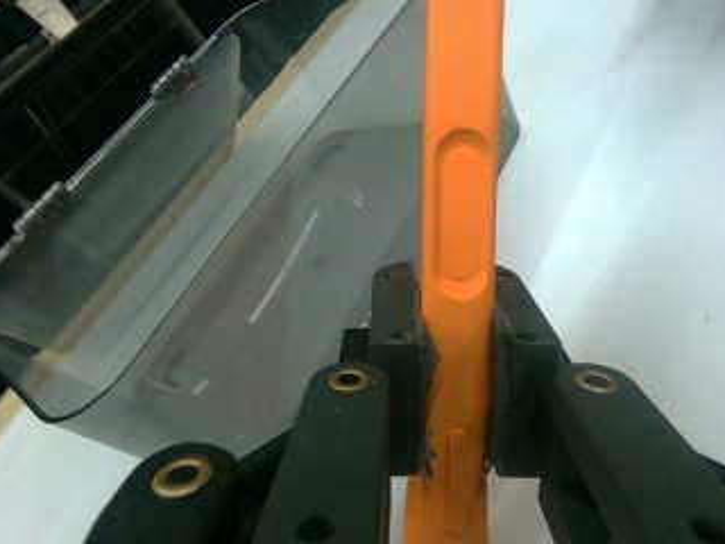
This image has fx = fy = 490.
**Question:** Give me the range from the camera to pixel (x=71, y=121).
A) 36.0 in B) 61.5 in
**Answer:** B

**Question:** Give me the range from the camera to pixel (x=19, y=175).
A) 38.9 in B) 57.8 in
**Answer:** B

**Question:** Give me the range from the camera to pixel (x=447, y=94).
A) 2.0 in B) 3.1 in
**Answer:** B

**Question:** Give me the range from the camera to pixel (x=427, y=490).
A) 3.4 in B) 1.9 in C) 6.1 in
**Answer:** A

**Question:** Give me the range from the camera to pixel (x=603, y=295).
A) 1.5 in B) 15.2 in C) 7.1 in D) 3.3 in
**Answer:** C

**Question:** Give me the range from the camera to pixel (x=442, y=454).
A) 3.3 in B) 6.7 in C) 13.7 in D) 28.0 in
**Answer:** A

